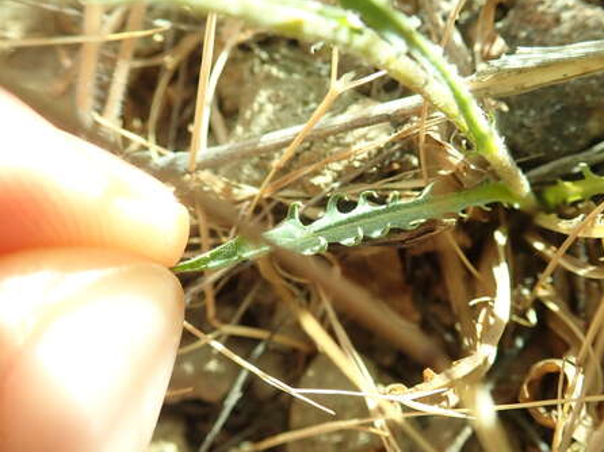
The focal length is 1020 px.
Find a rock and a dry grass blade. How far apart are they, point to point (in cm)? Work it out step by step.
Rock: pixel (572, 99), depth ≈ 12.3 cm
Dry grass blade: pixel (202, 95), depth ≈ 11.8 cm
Gap in the image plane ≈ 4.4 cm
Depth gap = 12.3 - 11.8 = 0.5 cm
Distance = √(gap in the image plane² + depth gap²) = √(4.4² + 0.5²) = 4.4 cm
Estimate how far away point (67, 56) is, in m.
0.143
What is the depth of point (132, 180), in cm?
10.9
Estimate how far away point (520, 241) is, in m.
0.126
